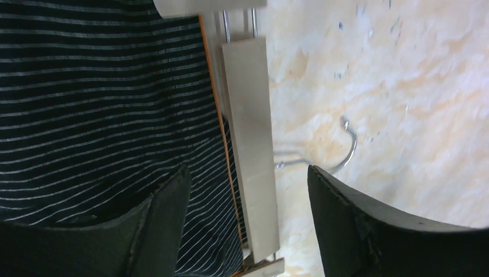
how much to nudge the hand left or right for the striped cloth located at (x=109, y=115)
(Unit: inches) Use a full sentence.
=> The left/right gap between the gripper fingers and the striped cloth located at (x=109, y=115) measures 2.7 inches to the left.
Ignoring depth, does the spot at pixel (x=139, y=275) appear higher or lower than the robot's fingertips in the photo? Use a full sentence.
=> The spot at pixel (x=139, y=275) is lower in the photo.
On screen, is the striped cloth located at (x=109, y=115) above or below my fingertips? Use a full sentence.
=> The striped cloth located at (x=109, y=115) appears above the fingertips in the picture.
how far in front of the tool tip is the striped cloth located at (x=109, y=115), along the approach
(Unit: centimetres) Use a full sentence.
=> The along-axis distance from the fingertips to the striped cloth located at (x=109, y=115) works out to 0.5 centimetres.
